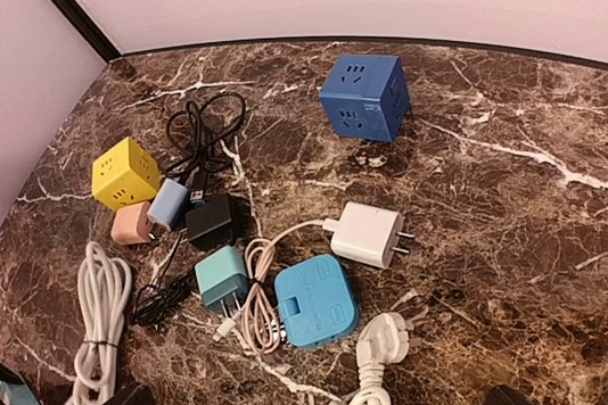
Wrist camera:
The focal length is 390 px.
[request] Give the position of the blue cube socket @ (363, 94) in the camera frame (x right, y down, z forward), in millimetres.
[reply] [38, -99, 311]
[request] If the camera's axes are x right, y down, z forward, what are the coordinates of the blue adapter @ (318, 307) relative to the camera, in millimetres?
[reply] [0, 68, 282]
